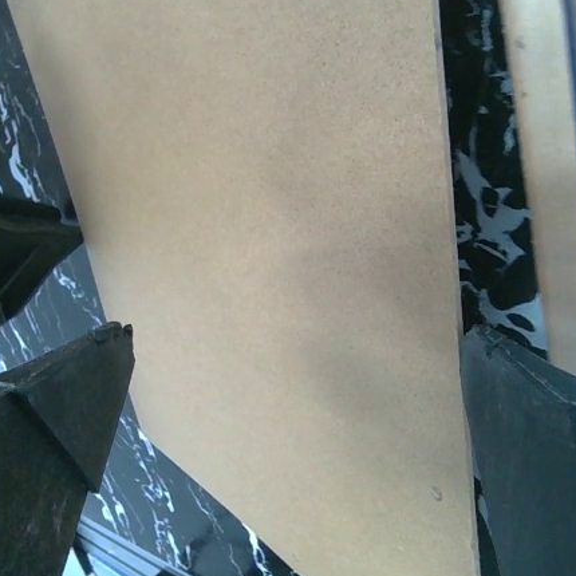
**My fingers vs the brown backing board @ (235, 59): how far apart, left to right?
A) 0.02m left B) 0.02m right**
A) 0.02m left

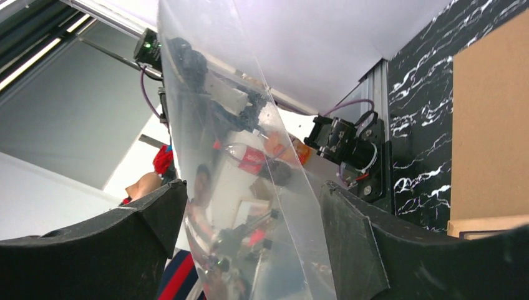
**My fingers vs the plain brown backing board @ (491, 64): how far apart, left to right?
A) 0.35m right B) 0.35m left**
A) 0.35m right

